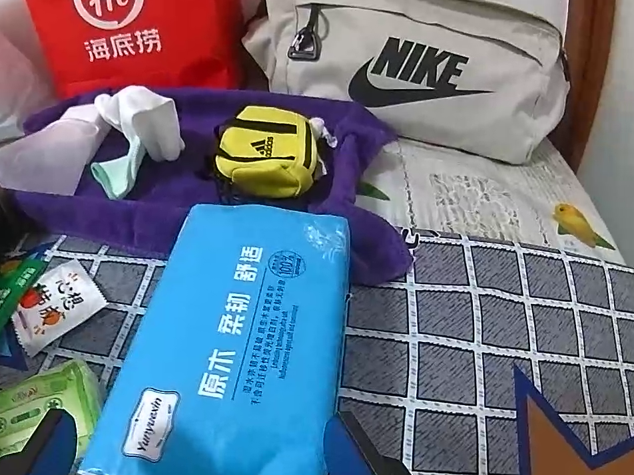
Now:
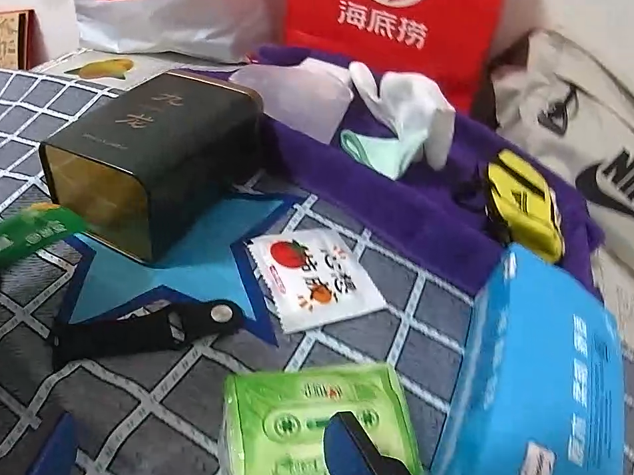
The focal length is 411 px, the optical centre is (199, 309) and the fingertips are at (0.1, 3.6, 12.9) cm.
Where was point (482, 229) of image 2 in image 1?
[219, 196]
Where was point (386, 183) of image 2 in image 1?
[101, 202]
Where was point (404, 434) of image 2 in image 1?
[85, 408]
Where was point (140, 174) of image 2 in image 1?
out of view
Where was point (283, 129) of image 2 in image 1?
[23, 195]
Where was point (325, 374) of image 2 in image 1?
[31, 381]
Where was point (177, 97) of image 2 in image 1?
out of view
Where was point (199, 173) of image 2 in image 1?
out of view
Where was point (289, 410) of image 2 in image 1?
[0, 415]
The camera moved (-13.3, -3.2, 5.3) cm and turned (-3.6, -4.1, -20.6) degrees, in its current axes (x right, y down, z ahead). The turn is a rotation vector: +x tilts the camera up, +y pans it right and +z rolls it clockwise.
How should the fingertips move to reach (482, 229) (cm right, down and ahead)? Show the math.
Match in image 1: (219, 196)
Lens distortion: too large to triangulate
Depth by eye ≈ 24.2 cm
Right of the camera ≈ 20.5 cm
Down from the camera ≈ -5.8 cm
Offset = (right, down, depth) − fingertips = (20.5, -5.8, 24.2) − (0.1, 3.6, 12.9) = (20.4, -9.4, 11.3) cm
Is that point where the fingertips would close? no
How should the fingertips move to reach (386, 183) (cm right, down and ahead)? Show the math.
Match in image 1: (101, 202)
Lens distortion: too large to triangulate
Depth by eye ≈ 22.0 cm
Right of the camera ≈ 11.2 cm
Down from the camera ≈ -7.6 cm
Offset = (right, down, depth) − fingertips = (11.2, -7.6, 22.0) − (0.1, 3.6, 12.9) = (11.1, -11.2, 9.1) cm
Is that point where the fingertips would close? no
